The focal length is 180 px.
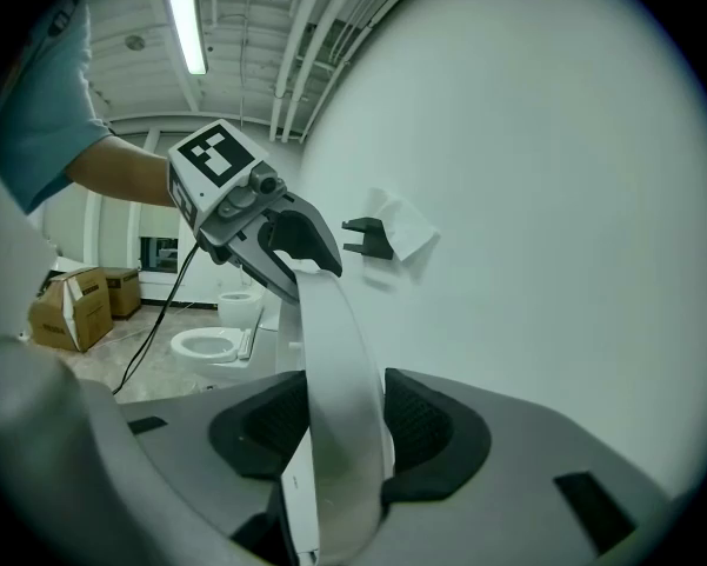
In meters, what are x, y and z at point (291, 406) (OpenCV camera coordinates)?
(-0.029, 0.058, 0.071)

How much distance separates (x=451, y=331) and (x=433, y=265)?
0.140 metres

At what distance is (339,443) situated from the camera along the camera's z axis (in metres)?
0.072

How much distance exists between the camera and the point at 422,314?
0.372 meters

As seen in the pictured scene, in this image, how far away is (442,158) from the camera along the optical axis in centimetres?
32.7

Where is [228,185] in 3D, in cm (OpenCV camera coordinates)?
(-10.7, -8.4, 12.3)

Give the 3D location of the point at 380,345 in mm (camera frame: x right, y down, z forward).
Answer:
(78, 179, 491)

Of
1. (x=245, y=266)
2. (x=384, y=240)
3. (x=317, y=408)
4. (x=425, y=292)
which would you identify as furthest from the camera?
(x=384, y=240)

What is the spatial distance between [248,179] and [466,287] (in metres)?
0.353

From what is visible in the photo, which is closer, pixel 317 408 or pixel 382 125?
pixel 317 408

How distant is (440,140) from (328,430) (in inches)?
20.64

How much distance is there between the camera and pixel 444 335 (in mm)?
321

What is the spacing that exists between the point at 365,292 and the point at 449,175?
15.98 inches

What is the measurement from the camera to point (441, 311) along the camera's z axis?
1.088ft

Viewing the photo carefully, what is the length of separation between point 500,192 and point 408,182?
24.4 centimetres

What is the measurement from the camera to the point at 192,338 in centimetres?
80.8

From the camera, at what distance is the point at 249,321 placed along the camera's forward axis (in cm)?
156.7

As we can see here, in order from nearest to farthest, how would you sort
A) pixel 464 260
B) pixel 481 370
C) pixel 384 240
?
1. pixel 481 370
2. pixel 464 260
3. pixel 384 240

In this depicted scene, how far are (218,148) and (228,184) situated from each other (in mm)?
46

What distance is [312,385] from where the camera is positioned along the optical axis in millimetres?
81

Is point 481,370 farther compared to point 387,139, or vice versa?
point 387,139

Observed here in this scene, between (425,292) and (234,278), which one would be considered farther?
(234,278)

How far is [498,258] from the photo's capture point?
241 mm
